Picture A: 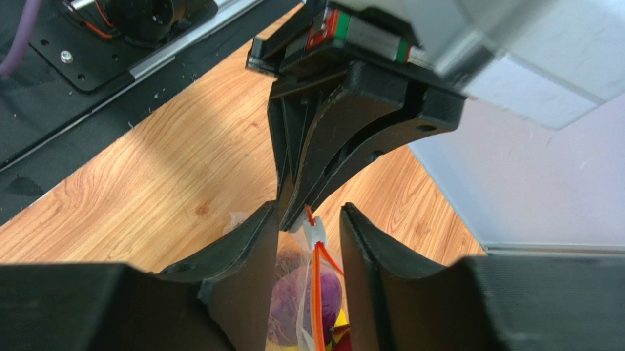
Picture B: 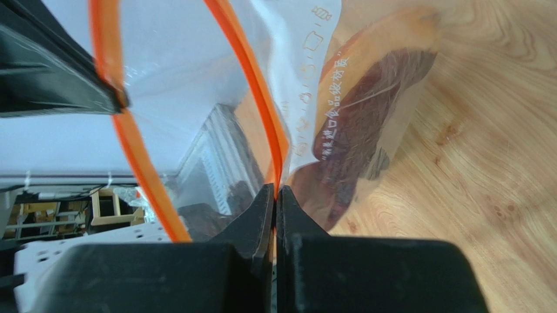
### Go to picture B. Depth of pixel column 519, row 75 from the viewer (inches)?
About 10.5 in from the camera.

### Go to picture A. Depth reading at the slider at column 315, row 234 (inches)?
Roughly 6.5 in.

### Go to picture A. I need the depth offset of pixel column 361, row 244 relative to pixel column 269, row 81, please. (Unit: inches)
Roughly -13.8 in.

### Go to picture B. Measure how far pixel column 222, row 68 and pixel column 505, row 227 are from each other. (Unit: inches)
Around 21.6 in.

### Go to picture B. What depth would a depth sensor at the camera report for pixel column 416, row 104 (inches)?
It's about 13.1 in away.

